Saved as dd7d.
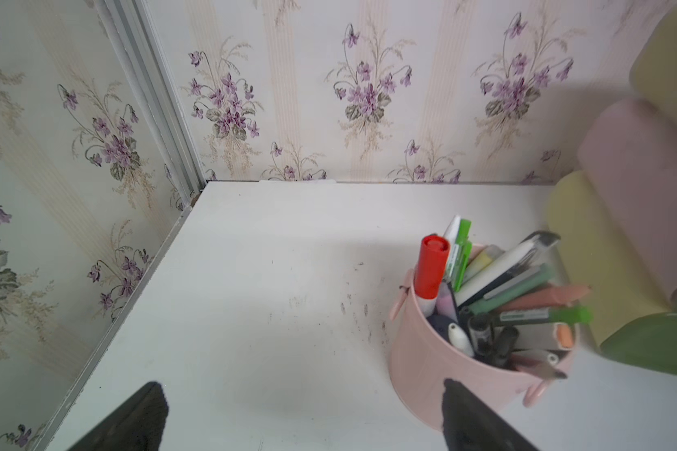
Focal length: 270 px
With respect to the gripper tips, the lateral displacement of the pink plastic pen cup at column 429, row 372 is 3 inches right.
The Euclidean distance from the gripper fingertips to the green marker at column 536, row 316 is 6 inches.
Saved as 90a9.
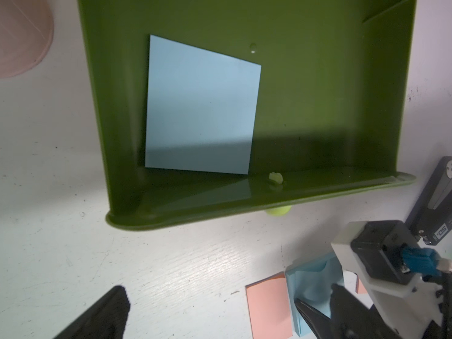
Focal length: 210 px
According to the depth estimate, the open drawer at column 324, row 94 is 7 inches from the camera.
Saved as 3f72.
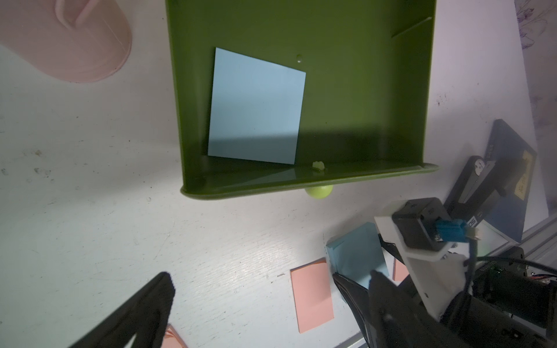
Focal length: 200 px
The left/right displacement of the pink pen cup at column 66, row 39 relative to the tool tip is 6 inches left.
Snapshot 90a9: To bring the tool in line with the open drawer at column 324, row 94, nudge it right.
